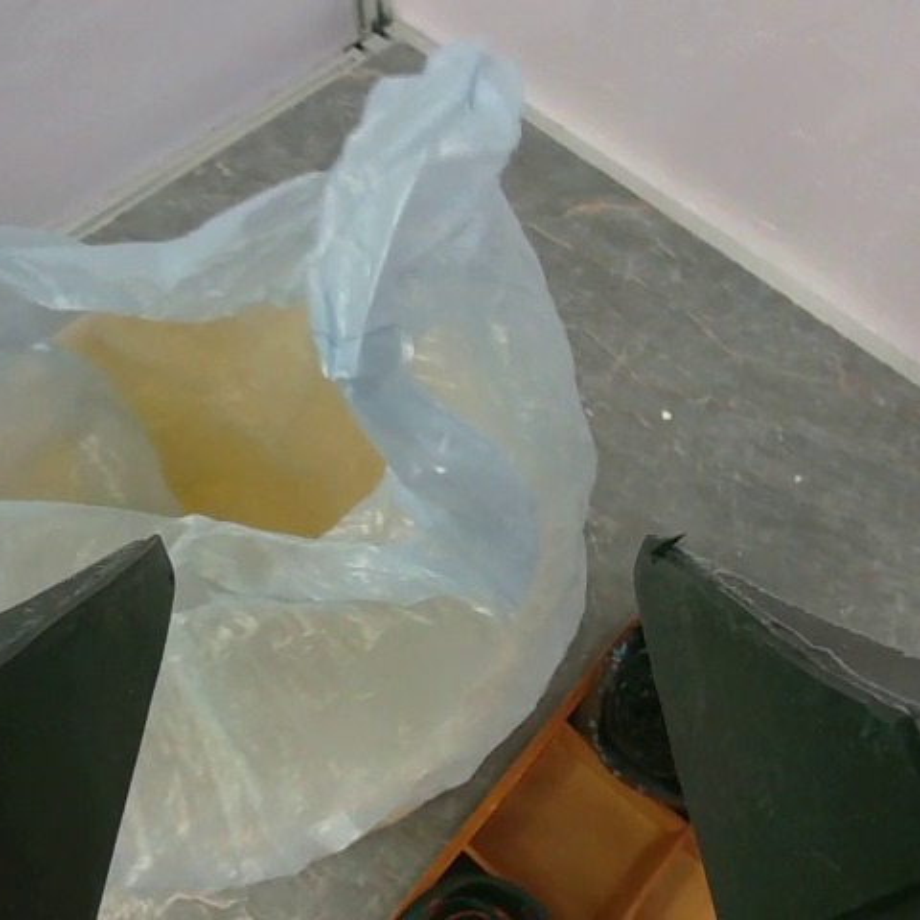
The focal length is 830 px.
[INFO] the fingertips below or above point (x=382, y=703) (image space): above
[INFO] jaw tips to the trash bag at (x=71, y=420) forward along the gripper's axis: 13.4 centimeters
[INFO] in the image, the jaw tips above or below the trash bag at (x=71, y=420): below
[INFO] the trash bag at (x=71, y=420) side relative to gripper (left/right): left
